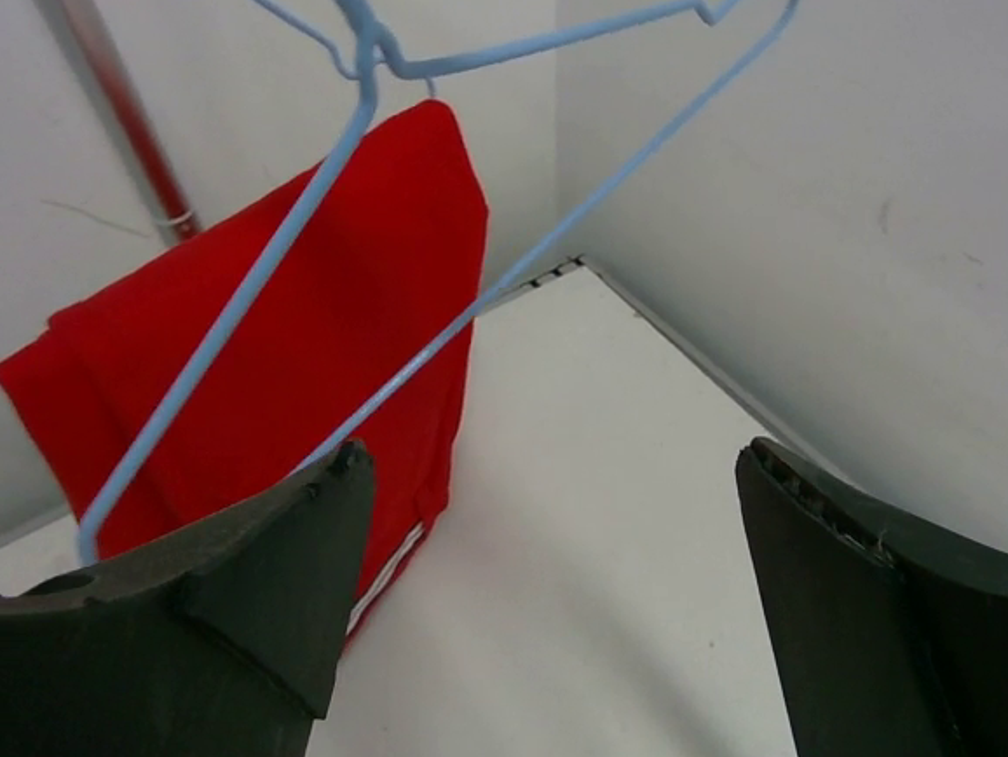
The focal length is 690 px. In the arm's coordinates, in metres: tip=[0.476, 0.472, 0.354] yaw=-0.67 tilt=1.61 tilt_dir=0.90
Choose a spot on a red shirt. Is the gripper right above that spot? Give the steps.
Red shirt: at (292, 307)
Spot straight below the gripper: below the picture
Gap right in the picture ~ -0.117 m
Gap up in the picture ~ 0.140 m
Picture right, in the arm's axes = (cos(yaw), sin(yaw)) = (cos(-0.67), sin(-0.67)) = (0.784, -0.621)
Picture up, in the arm's axes = (-sin(yaw), cos(yaw)) = (0.621, 0.784)
Move = gap right * picture right + gap up * picture up = -0.117 * (0.784, -0.621) + 0.140 * (0.621, 0.784) = (-0.005, 0.182) m
Target = tip + move = (0.476, 0.472) + (-0.005, 0.182) = (0.471, 0.654) m
Length of the move = sqrt((-0.005)**2 + 0.182**2) = 0.182 m
Lined up (within 0.02 m)? 0.182 >= 0.02, so no
